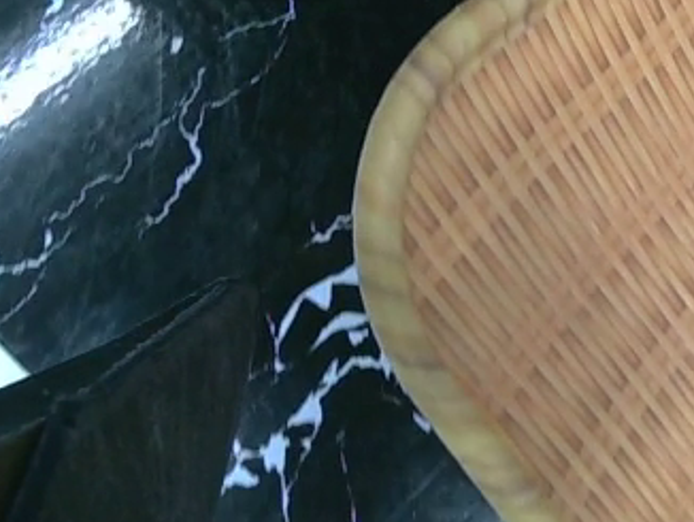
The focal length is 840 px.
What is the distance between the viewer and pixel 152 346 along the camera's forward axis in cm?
11.6

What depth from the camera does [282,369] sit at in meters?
0.23

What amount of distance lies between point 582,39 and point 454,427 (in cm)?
9.3

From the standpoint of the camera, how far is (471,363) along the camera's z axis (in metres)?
0.18

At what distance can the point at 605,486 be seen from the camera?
0.20 metres

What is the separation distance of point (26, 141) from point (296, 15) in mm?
75

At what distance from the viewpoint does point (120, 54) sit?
8.77 inches

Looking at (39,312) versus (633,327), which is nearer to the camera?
(633,327)

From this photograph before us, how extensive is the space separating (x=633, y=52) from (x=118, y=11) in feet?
0.43

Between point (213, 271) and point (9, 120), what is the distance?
0.205 ft

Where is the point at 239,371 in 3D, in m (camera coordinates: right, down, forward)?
(-0.018, 0.019, 0.150)

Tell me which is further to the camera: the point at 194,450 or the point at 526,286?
the point at 526,286

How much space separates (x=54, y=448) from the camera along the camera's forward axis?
0.296 feet

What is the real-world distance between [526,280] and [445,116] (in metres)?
0.04

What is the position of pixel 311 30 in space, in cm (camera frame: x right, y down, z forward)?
(-0.9, -6.2, 22.6)

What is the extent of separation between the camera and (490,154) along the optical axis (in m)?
0.18

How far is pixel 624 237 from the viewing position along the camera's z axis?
20.2 centimetres

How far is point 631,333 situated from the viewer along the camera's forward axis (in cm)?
20.3

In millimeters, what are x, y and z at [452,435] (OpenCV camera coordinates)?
(23, 37, 180)

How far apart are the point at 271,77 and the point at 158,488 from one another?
0.14m

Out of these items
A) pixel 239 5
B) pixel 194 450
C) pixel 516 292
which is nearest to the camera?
pixel 194 450

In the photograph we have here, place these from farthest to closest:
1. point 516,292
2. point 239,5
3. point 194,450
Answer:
point 239,5, point 516,292, point 194,450

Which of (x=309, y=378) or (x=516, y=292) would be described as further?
(x=309, y=378)
